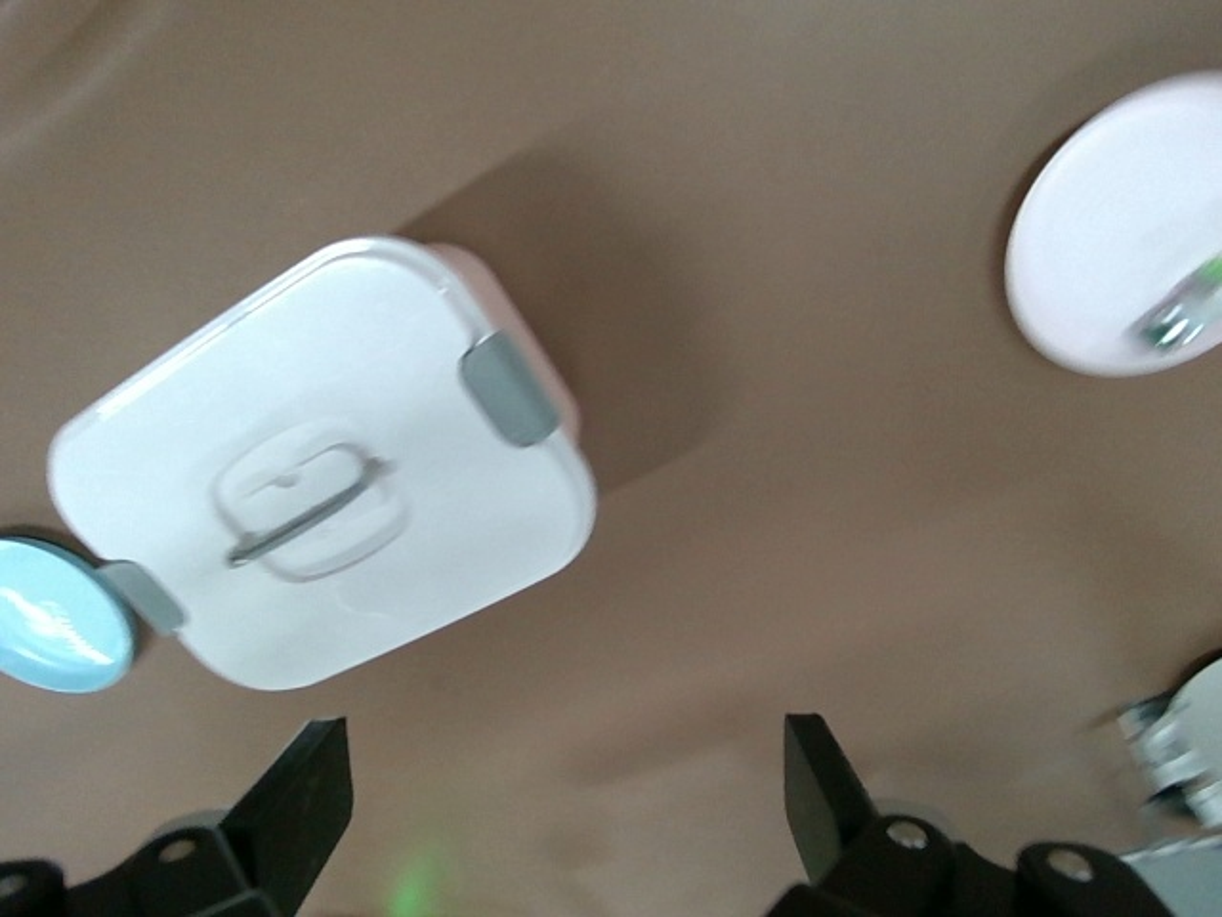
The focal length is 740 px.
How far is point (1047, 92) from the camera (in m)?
0.468
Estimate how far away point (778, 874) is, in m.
0.826
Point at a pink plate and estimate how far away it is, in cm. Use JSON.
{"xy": [1117, 230], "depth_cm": 49.5}
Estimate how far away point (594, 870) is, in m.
0.850
